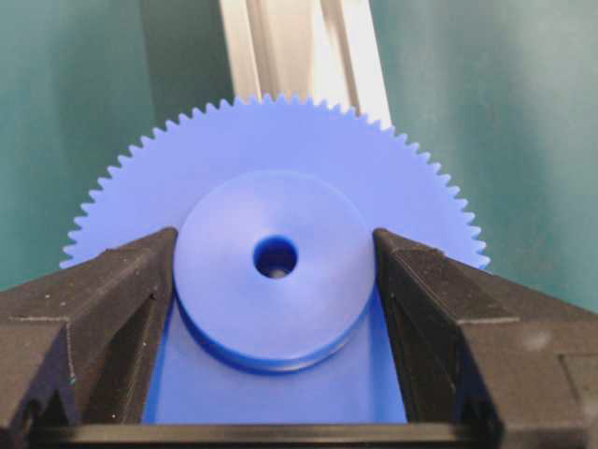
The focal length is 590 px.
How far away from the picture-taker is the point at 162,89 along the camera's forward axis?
9.72 inches

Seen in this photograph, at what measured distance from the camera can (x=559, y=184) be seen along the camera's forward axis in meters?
0.214

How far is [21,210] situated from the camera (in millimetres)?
255

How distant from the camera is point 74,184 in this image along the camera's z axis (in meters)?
0.253

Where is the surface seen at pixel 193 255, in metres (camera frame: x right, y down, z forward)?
(-0.024, 0.009, 0.152)

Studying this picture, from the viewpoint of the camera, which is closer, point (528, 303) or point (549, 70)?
point (528, 303)

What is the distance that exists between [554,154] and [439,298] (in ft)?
0.448

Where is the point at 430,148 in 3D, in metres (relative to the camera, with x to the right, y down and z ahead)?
(0.055, -0.028, 0.231)

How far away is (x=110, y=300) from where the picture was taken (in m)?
0.113

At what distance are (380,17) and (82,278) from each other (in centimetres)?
17.9

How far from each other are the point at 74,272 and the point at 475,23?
0.183 metres

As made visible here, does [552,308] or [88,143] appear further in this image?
[88,143]

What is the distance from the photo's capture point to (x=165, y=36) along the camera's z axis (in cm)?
24.8

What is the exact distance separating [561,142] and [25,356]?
0.641 ft

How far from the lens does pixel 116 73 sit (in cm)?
25.2

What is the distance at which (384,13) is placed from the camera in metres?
0.246

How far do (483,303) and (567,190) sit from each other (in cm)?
13.1

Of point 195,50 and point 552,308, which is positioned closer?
point 552,308

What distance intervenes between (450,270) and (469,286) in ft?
0.035

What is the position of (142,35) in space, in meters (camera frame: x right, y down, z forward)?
(-0.062, -0.078, 0.251)

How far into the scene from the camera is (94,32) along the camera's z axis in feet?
0.833
